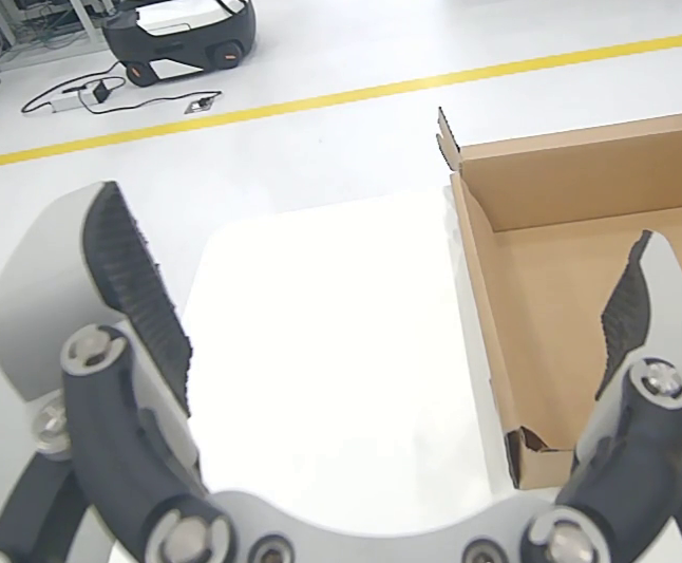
Estimate the real-world distance between pixel x=194, y=200 and pixel x=269, y=208. Give it in m. A rough figure will do. Format: JSON
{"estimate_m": 0.3}

distance from pixel x=529, y=402 to pixel x=627, y=218 in m? A rough figure will do. Format: JSON
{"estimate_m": 0.2}

How much distance separates the camera from pixel x=248, y=443 in m? A rough figure will do. Format: JSON
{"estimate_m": 0.3}

